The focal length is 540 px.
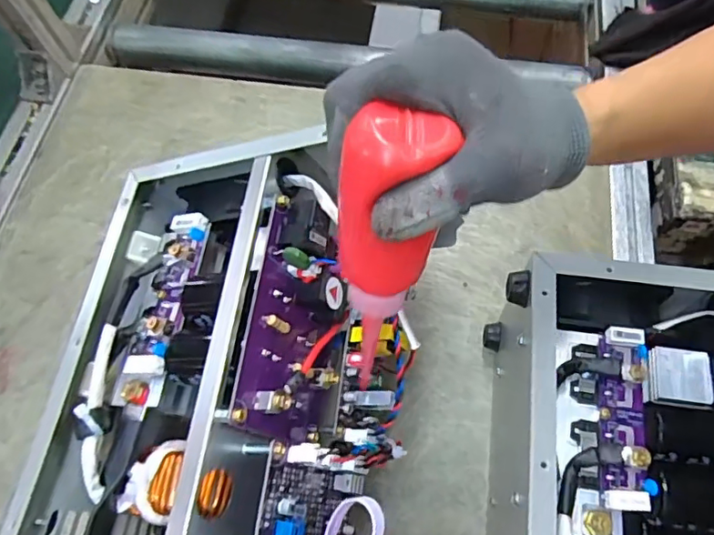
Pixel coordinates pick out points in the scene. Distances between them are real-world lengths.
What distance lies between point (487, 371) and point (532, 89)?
0.950 ft

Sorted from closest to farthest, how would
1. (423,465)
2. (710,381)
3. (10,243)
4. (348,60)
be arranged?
(710,381) < (423,465) < (10,243) < (348,60)

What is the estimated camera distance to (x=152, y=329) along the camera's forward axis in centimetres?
33.9

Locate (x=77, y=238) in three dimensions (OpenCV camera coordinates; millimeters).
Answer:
(-273, -28, 555)

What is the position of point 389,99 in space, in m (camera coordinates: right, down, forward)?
(0.014, -0.070, 0.224)

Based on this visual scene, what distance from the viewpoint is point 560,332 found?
1.148ft

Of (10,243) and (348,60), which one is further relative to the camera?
(348,60)

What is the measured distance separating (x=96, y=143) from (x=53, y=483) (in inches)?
14.94

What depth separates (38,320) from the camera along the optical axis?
1.696 feet

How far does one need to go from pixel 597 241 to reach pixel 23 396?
533 millimetres

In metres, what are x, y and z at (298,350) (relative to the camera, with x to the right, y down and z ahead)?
(-0.035, 0.051, 0.333)

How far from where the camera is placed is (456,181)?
0.211m

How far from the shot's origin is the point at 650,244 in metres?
0.518

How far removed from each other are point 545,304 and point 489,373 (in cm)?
14.9

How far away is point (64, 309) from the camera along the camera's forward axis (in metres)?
0.514

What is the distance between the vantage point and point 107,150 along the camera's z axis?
1.953ft

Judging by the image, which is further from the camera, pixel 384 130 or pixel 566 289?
pixel 566 289

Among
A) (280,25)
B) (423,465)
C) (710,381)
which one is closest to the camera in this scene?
(710,381)

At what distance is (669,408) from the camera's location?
0.319 meters

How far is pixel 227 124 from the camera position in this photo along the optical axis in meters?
0.603

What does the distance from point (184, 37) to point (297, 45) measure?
14.3 centimetres

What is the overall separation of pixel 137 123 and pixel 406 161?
48.9 centimetres

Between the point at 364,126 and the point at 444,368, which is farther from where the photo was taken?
the point at 444,368
